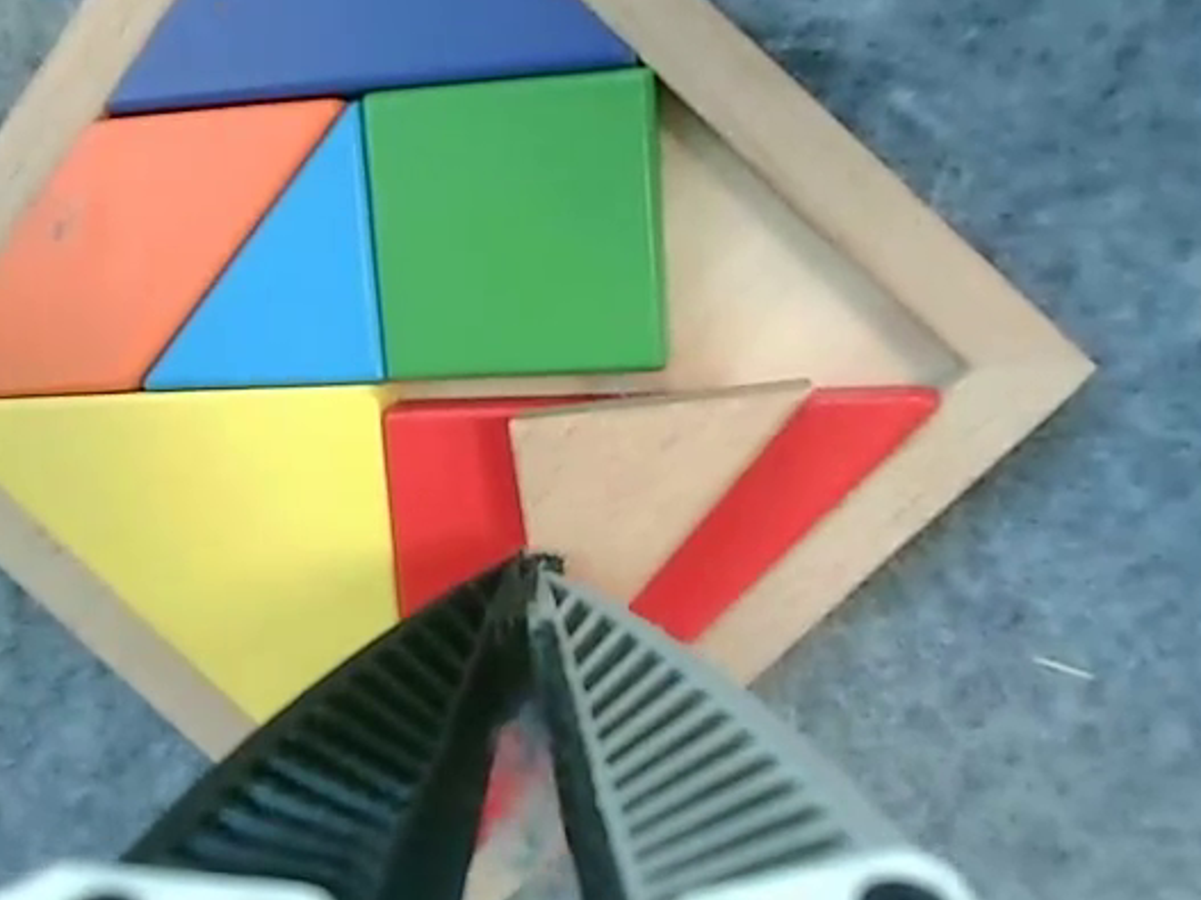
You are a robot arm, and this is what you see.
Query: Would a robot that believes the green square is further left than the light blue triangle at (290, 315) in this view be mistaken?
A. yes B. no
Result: A
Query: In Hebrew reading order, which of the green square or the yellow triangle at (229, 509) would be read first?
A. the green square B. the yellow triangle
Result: A
